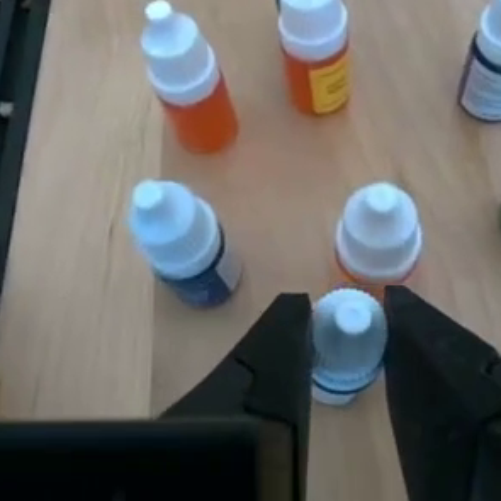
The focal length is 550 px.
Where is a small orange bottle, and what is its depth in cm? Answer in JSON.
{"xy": [180, 60], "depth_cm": 13.2}
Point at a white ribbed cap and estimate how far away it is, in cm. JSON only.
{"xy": [377, 238], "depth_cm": 10.3}
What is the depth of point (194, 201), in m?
0.115
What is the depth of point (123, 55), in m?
0.185
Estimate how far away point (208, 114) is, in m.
0.149
